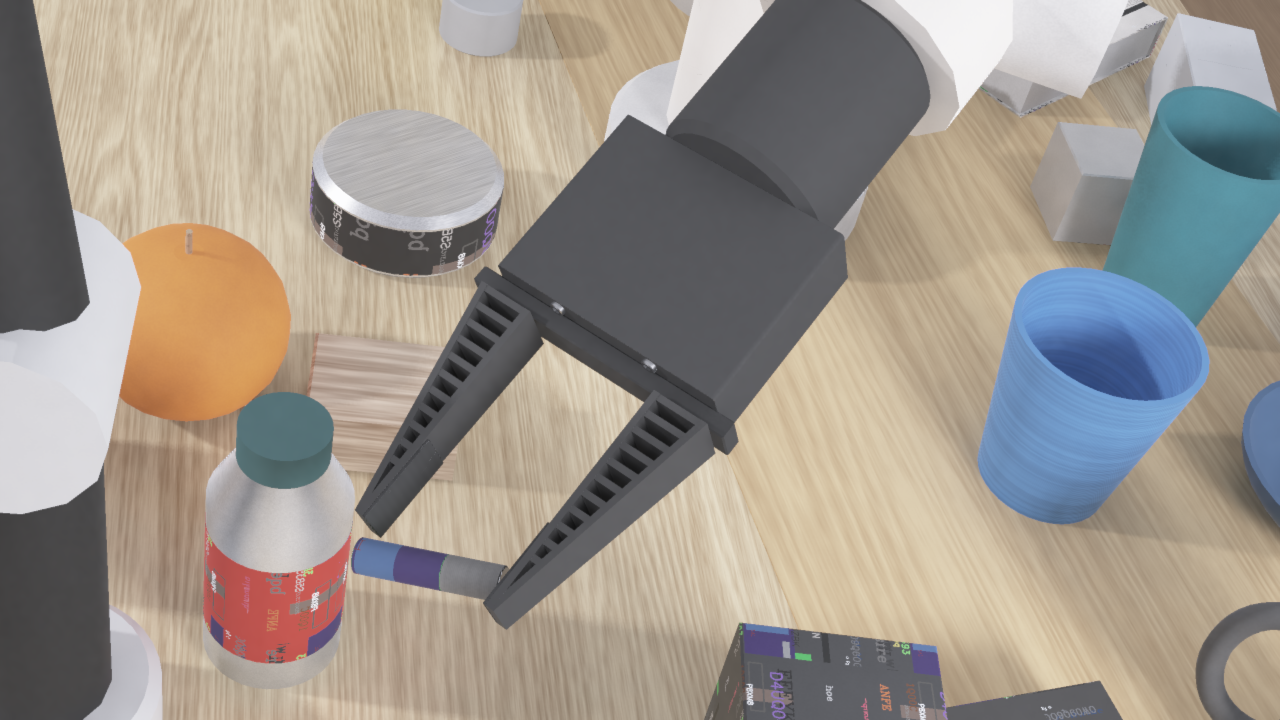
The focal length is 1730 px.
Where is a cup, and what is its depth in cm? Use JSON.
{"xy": [1197, 201], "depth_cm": 76.8}
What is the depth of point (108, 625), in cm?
53.0
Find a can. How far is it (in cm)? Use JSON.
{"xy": [405, 193], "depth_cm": 75.2}
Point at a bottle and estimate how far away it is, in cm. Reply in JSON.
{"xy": [277, 545], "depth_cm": 54.9}
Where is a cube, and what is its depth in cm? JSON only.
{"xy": [1086, 181], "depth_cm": 84.7}
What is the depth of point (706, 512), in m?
0.698
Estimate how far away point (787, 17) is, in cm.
52.0
